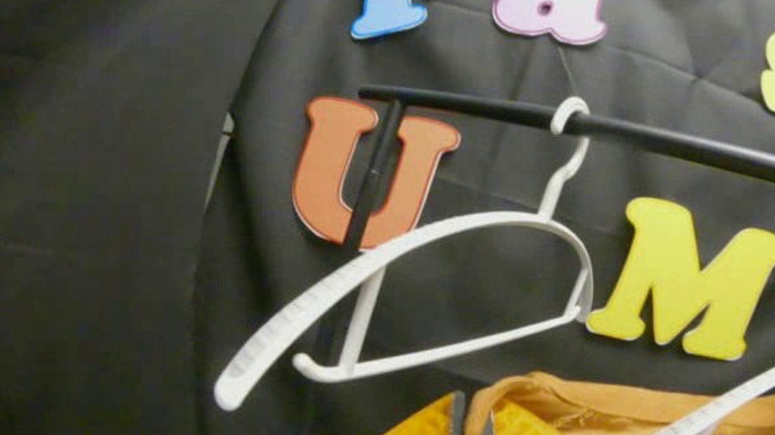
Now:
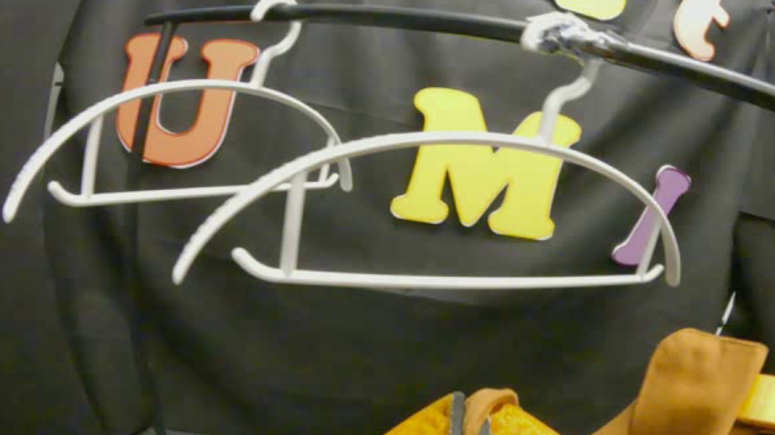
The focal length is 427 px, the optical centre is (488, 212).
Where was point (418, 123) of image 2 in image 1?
[627, 235]
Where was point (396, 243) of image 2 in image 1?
[582, 356]
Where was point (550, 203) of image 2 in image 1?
[746, 324]
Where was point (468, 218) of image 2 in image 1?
[663, 336]
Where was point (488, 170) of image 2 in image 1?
[692, 289]
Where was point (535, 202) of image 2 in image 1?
[732, 323]
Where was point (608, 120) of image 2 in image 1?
out of view
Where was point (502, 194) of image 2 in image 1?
[702, 314]
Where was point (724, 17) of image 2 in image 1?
out of view
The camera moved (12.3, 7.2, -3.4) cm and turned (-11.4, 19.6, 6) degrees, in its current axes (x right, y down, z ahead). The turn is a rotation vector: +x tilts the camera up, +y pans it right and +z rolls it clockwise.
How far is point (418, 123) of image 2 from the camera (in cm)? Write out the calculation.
Same point in image 1: (627, 235)
Lens distortion: too large to triangulate
Depth by eye ≈ 78.8 cm
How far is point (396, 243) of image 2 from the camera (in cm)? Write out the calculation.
Same point in image 1: (582, 356)
Lens distortion: too large to triangulate
Depth by eye ≈ 81.1 cm
